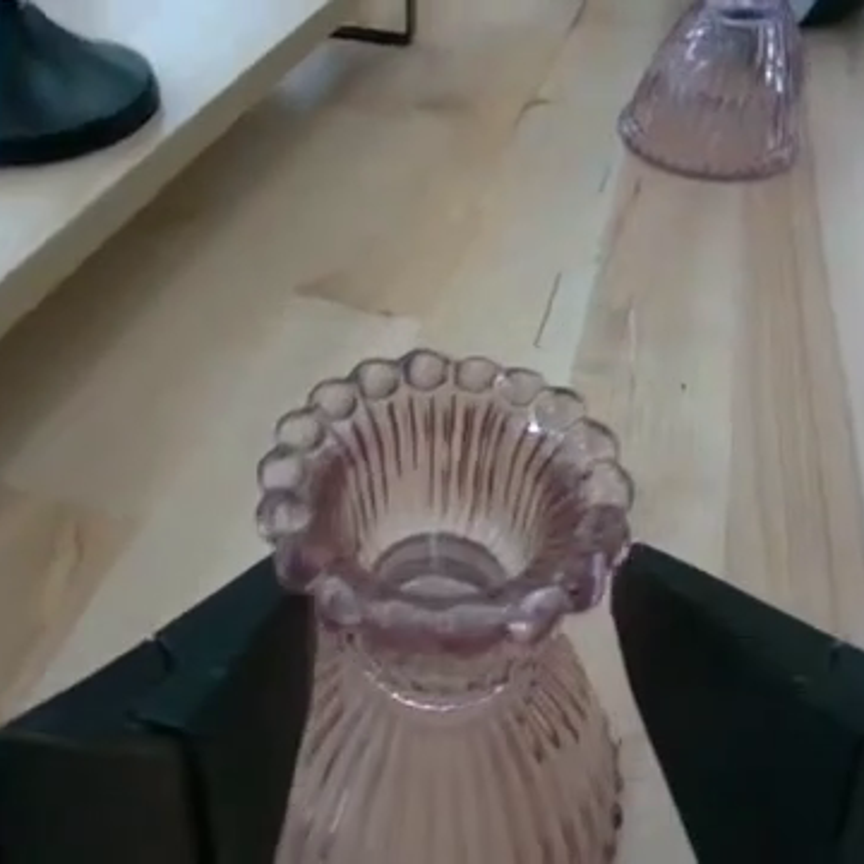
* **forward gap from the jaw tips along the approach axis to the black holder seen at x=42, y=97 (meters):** 0.140
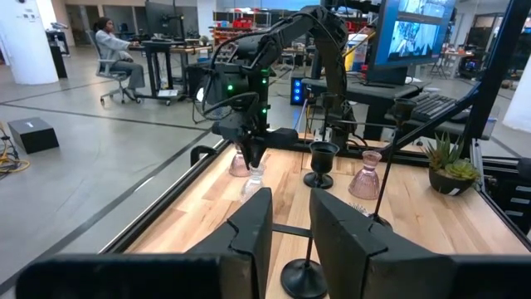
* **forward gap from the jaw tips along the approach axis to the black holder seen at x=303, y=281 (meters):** 0.181
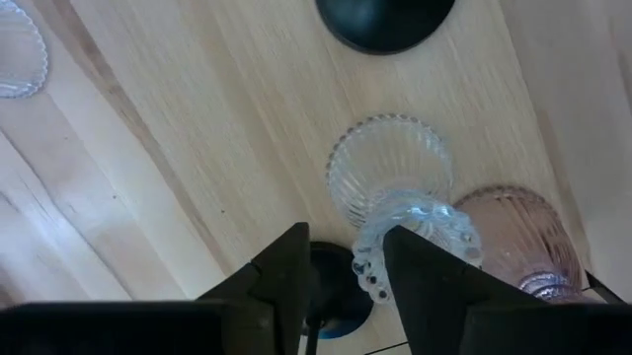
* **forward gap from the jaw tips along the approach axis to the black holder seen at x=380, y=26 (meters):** 0.069
